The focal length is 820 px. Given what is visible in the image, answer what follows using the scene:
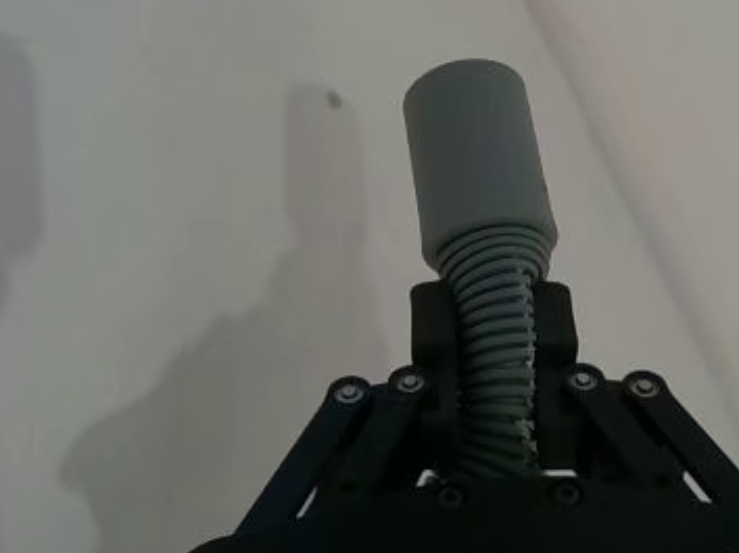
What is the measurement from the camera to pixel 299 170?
208 millimetres

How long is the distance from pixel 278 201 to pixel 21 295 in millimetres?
63

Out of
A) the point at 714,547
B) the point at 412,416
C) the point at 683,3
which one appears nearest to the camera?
the point at 714,547

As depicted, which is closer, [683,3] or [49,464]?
[49,464]

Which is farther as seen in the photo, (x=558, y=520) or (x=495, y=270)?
(x=495, y=270)

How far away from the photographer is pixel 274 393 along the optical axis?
187 mm

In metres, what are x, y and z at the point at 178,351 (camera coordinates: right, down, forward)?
(-0.039, 0.015, 0.177)

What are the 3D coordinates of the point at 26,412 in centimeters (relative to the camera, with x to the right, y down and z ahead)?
(-6.1, 2.4, 15.7)

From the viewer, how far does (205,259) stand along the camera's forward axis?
0.612 feet

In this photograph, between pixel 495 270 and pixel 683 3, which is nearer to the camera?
pixel 495 270

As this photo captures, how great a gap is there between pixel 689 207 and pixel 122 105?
0.296 metres

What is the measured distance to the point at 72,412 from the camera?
0.162m

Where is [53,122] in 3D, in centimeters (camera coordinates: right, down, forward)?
(-6.4, -3.2, 17.3)

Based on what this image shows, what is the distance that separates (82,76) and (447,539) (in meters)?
0.126

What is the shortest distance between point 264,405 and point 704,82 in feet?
0.941

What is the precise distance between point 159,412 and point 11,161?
5.7cm

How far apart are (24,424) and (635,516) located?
0.353ft

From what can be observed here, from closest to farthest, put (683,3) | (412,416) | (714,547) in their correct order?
(714,547), (412,416), (683,3)

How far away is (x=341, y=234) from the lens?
212 mm

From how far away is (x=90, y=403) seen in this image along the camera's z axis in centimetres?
16.4

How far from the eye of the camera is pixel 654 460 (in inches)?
5.11

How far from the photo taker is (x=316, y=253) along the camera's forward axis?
0.206 m

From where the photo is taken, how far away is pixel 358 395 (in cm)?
14.8
